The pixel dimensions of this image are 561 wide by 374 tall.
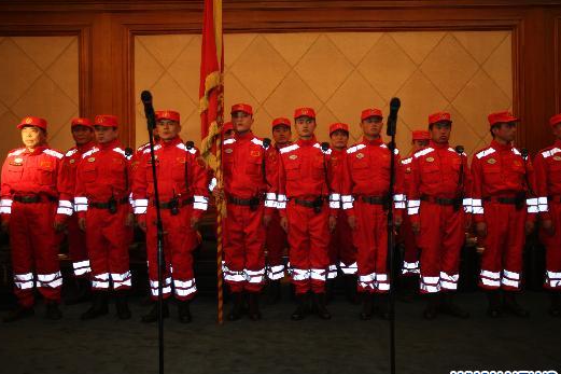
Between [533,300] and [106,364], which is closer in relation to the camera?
[106,364]

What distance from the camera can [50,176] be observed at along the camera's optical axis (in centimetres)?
458

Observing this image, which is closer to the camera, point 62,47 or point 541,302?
point 541,302

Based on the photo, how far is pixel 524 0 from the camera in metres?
6.40

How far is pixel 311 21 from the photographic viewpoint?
6.56m

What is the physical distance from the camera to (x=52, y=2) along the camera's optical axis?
6.67 m

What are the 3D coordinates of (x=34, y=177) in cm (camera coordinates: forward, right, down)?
(453, -234, -9)

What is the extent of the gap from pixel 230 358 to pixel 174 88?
4419mm

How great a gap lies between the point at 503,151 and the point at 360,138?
8.40 feet

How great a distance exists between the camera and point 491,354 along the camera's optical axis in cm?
331

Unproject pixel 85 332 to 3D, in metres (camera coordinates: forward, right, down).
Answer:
(4.03, -1.67, 1.24)

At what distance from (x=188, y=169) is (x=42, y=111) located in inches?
142

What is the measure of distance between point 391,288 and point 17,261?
12.0 feet

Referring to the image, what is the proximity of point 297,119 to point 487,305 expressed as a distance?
2.69 metres

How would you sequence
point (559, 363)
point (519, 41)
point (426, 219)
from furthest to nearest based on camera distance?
point (519, 41), point (426, 219), point (559, 363)

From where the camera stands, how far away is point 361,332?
3.86m

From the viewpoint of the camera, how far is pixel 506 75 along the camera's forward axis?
21.3 ft

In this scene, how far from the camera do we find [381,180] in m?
4.33

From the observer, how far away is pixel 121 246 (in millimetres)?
4454

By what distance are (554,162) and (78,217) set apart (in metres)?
4.61

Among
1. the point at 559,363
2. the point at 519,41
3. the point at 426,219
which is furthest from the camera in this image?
the point at 519,41

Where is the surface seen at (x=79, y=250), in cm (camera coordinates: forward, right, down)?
(492, -209, 66)
